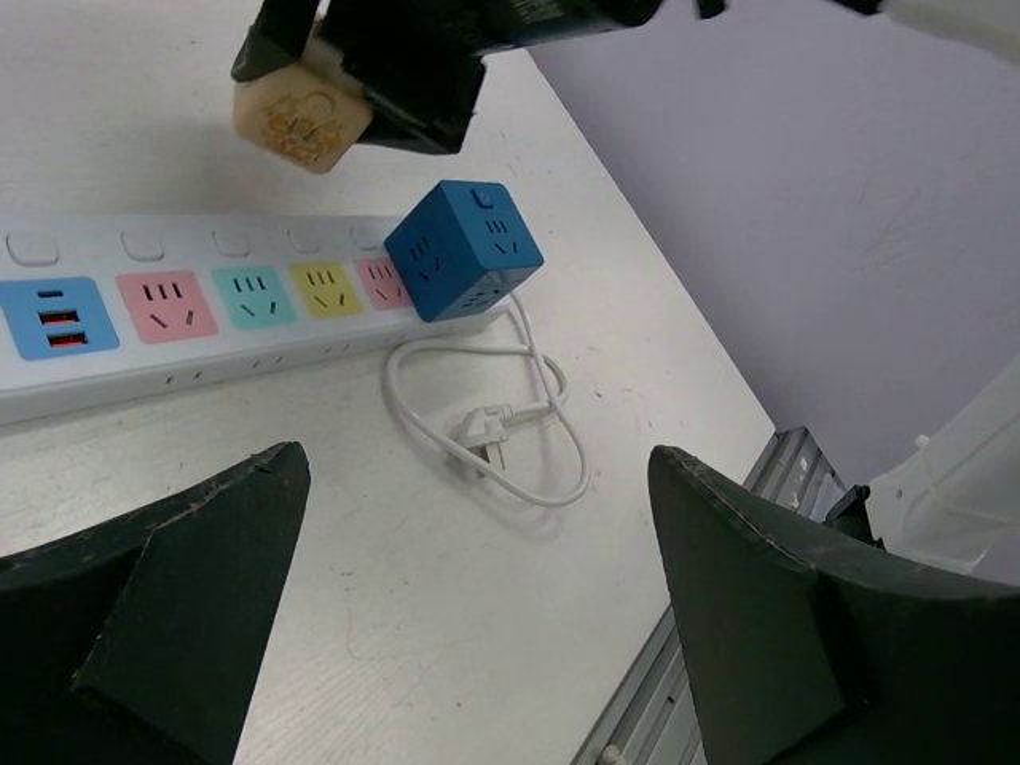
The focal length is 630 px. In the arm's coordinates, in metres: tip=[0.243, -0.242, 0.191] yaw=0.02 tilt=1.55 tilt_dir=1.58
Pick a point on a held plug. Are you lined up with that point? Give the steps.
Held plug: pixel (300, 109)
Where the gripper would land if lowered vertically: (215, 628)
Error right in the picture: about -0.054 m, after correcting for the viewing angle (in raw pixels, the point is right of the landing spot)
Error up in the picture: about 0.224 m
Picture right, in the arm's axes = (cos(yaw), sin(yaw)) = (cos(0.02), sin(0.02)) = (1.000, 0.020)
Picture up, in the arm's axes = (-sin(yaw), cos(yaw)) = (-0.020, 1.000)
Move = error right * picture right + error up * picture up = -0.054 * (1.000, 0.020) + 0.224 * (-0.020, 1.000) = (-0.058, 0.223) m
Goal = tip + move = (0.243, -0.242) + (-0.058, 0.223) = (0.185, -0.019) m
Distance to move = sqrt((-0.058)^2 + 0.223^2) = 0.230 m
Lined up (within 0.02 m)? 0.230 >= 0.02, so no
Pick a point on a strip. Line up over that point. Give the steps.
Strip: pixel (192, 311)
Where the gripper would land if lowered vertically: (215, 628)
Error right in the picture: about -0.058 m
Error up in the picture: about 0.120 m
Picture right, in the arm's axes = (cos(yaw), sin(yaw)) = (cos(0.02), sin(0.02)) = (1.000, 0.020)
Picture up, in the arm's axes = (-sin(yaw), cos(yaw)) = (-0.020, 1.000)
Move = error right * picture right + error up * picture up = -0.058 * (1.000, 0.020) + 0.120 * (-0.020, 1.000) = (-0.060, 0.119) m
Goal = tip + move = (0.243, -0.242) + (-0.060, 0.119) = (0.183, -0.123) m
Distance to move = sqrt((-0.060)^2 + 0.119^2) = 0.133 m
Lined up before moving (within 0.02 m)? 0.133 >= 0.02, so no
